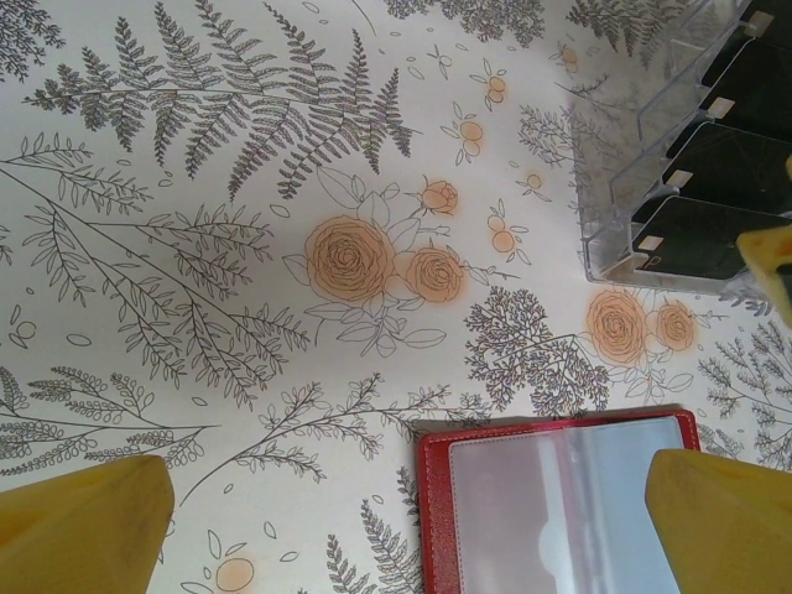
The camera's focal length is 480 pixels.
### from the fingertips, is the red leather under 7.1 cm away
Yes or no?
no

### from the fingertips, is the red wallet under 20 cm away
Yes or no?
yes

